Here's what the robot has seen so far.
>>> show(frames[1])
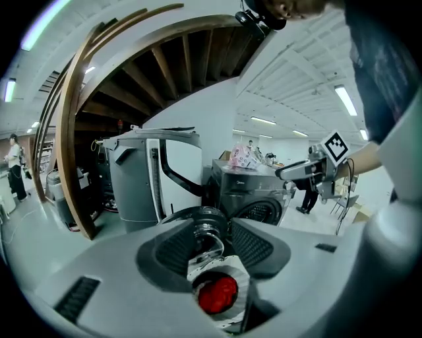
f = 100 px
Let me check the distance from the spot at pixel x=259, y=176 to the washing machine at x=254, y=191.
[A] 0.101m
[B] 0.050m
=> A
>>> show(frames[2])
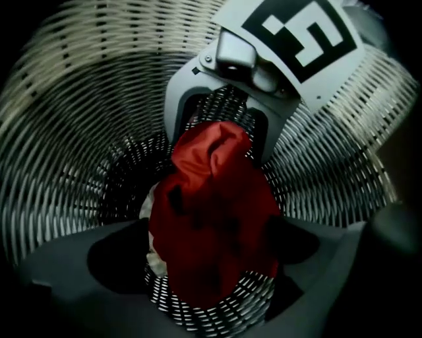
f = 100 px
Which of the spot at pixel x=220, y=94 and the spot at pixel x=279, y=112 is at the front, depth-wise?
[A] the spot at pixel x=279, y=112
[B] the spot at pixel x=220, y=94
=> A
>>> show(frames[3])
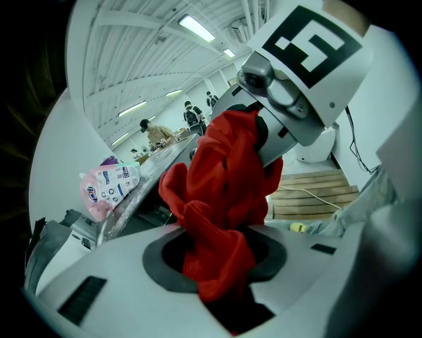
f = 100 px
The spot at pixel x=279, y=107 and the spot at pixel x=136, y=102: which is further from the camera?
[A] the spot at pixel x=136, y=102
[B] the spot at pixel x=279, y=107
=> A
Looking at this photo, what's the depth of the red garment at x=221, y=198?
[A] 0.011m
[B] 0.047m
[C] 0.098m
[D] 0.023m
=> C
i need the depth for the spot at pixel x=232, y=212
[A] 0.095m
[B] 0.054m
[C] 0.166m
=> A
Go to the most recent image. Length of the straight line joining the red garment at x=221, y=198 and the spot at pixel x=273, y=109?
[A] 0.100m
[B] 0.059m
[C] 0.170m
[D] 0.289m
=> A
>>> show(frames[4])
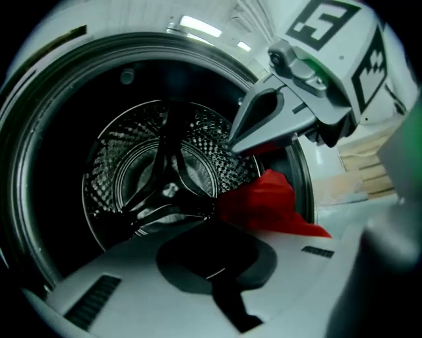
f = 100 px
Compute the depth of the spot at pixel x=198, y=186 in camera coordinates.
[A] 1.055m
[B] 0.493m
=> B
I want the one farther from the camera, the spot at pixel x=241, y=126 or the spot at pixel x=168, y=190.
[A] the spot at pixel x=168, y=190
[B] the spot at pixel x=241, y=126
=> A
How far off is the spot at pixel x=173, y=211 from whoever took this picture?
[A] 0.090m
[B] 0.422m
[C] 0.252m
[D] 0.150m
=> B
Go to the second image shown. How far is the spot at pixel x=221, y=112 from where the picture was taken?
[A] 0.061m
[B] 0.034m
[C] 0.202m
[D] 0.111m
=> C
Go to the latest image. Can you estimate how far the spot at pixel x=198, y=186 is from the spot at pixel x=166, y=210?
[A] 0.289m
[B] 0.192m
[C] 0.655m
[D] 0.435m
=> B
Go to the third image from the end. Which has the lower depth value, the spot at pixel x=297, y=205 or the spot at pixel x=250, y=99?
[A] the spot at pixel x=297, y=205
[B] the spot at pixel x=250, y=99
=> B
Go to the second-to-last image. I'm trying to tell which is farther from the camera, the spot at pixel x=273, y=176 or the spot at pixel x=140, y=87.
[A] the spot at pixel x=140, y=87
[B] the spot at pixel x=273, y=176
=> A
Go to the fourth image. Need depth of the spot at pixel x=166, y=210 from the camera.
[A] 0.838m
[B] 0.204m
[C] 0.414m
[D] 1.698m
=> C
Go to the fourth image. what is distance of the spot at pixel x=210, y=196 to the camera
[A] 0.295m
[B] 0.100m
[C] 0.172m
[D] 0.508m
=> D
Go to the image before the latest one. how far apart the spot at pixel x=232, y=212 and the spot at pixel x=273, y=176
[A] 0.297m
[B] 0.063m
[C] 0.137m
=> B
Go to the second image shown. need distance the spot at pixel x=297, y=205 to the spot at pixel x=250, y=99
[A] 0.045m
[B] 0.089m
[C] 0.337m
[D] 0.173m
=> D
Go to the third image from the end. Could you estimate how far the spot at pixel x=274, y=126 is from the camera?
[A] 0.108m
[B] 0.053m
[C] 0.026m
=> A
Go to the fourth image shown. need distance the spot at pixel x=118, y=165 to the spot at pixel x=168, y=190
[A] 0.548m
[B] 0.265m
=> B
